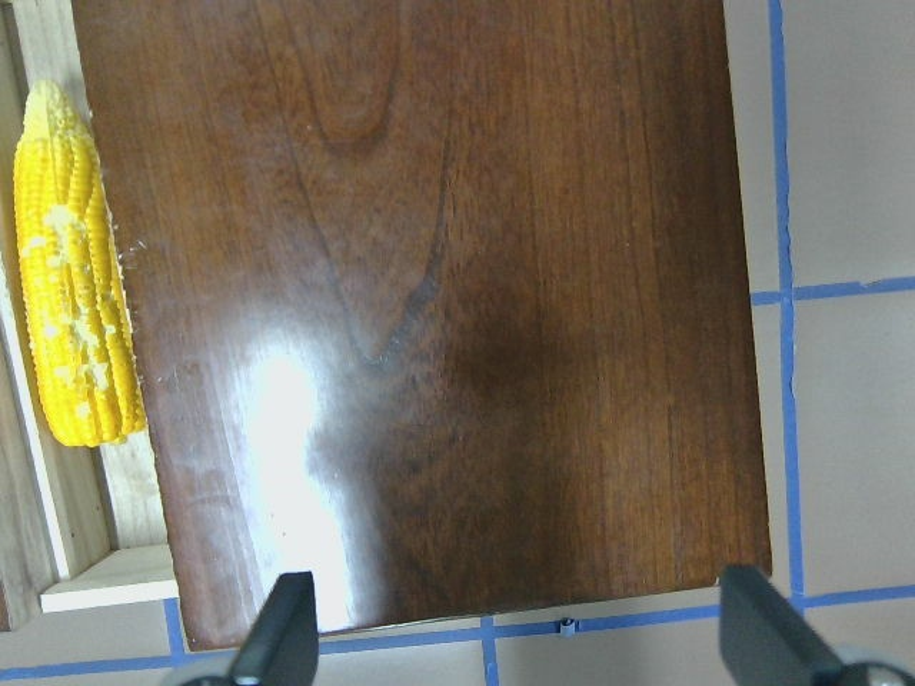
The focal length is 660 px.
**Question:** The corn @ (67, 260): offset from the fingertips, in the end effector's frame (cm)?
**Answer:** It's 20.2 cm left, 8.0 cm up and 16.5 cm forward.

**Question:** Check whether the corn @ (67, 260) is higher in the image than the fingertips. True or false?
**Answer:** True.

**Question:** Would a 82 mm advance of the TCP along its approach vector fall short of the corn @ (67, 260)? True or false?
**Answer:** true

